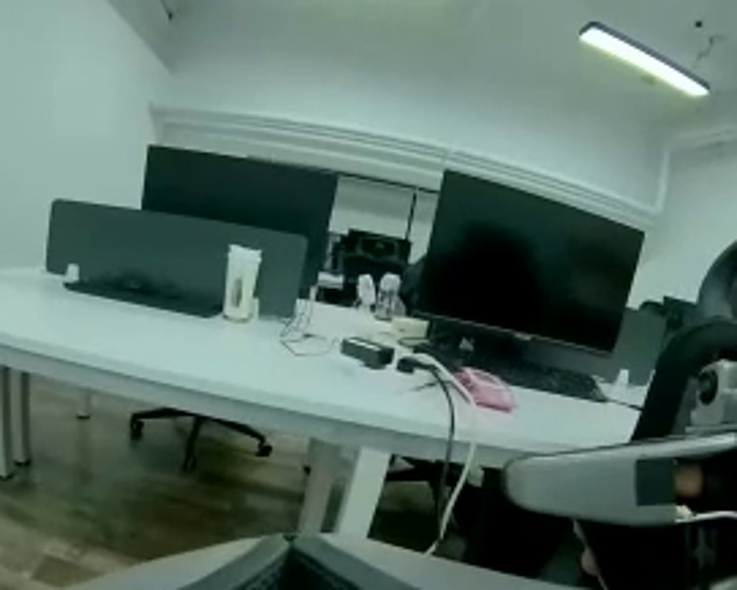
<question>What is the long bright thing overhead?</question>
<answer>It is a ceiling light.</answer>
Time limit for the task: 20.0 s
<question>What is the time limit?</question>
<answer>20.0 s</answer>
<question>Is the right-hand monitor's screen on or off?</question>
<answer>It looks off.</answer>
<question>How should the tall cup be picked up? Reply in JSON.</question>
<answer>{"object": "tall cup", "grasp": "around the middle from the side", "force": "gentle", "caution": "keep it level in case it holds liquid"}</answer>
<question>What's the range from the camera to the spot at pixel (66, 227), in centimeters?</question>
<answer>approx. 105.4 cm</answer>
